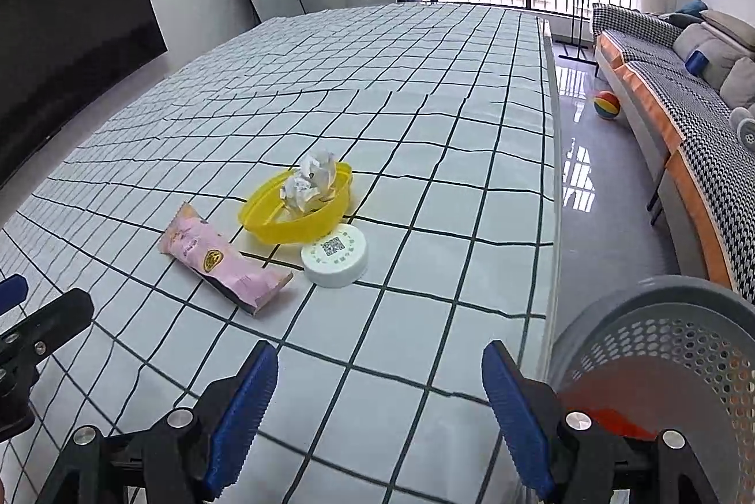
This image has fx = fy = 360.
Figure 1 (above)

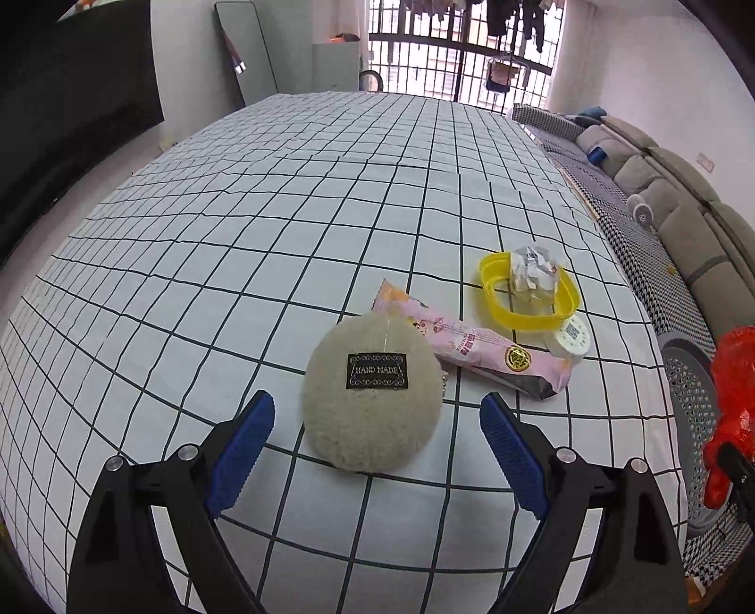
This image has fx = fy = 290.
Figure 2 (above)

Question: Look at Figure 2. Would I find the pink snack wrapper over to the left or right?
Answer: right

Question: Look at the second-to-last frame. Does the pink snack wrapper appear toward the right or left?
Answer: left

